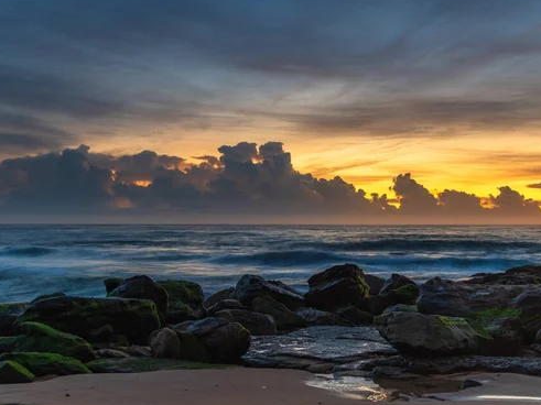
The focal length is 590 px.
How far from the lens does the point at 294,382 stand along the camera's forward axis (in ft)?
25.6

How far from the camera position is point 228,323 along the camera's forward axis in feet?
32.3

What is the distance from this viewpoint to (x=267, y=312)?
1392 centimetres

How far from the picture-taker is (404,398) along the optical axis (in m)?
6.78

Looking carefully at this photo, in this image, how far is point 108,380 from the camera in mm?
7956

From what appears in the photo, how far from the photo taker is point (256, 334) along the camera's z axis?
12.2 m

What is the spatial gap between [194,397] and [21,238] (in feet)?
251

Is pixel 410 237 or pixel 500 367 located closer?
pixel 500 367

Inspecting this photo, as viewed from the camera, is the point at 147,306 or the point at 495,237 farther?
the point at 495,237

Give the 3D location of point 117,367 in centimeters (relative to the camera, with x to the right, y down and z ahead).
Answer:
(-228, 245, 878)

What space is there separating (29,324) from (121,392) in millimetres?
3839

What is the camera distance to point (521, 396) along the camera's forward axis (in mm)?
6724

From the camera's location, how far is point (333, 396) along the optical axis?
22.6 ft

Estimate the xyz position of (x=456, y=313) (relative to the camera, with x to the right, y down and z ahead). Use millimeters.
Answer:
(3487, 2075, 10962)

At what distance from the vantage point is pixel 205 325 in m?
9.96

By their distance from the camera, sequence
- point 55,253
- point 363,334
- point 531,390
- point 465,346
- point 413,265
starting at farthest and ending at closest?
point 55,253 > point 413,265 > point 363,334 > point 465,346 > point 531,390

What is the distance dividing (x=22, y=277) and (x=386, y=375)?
90.9 feet

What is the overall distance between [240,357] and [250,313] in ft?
10.3

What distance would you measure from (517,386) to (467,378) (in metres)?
0.66

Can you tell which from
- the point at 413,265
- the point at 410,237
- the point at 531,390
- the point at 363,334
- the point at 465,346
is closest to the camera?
the point at 531,390

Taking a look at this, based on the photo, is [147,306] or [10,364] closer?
[10,364]

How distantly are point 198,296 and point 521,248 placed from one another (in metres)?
45.7

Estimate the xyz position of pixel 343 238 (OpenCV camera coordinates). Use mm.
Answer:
(8722, 4303, 70253)
